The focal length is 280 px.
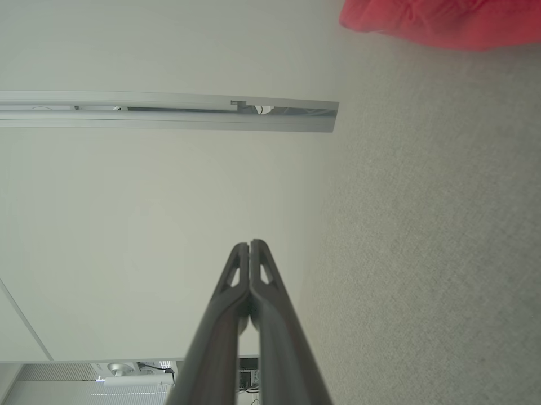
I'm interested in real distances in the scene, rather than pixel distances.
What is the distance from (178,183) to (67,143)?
25.6 centimetres

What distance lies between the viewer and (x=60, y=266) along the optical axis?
745mm

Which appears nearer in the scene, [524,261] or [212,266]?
[524,261]

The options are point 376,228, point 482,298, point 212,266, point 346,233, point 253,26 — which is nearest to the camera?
point 482,298

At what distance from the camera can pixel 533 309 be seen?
122mm

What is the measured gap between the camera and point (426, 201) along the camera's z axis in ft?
0.617

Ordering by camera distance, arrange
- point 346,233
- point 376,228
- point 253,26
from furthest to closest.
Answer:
1. point 253,26
2. point 346,233
3. point 376,228

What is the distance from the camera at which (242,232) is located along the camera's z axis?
762 millimetres

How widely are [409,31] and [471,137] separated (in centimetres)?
6.4

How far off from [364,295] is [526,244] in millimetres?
166

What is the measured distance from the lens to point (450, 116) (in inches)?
6.71

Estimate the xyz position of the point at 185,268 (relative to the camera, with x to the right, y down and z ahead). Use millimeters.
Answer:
(-251, 195, 811)

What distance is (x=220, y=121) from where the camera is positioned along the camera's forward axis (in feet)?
1.979

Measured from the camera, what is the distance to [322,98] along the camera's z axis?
0.628 metres

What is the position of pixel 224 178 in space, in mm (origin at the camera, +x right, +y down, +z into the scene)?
(-111, -57, 664)

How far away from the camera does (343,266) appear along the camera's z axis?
335mm

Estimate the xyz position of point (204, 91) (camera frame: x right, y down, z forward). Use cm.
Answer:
(-13.9, -23.4, 57.8)

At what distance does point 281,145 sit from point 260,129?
0.207 feet

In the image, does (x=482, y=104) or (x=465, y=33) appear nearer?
(x=465, y=33)

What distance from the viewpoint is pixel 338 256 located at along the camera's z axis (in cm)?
35.6

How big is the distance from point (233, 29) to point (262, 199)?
37.6 centimetres

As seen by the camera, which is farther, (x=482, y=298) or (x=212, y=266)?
(x=212, y=266)

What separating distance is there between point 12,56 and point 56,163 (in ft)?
0.741
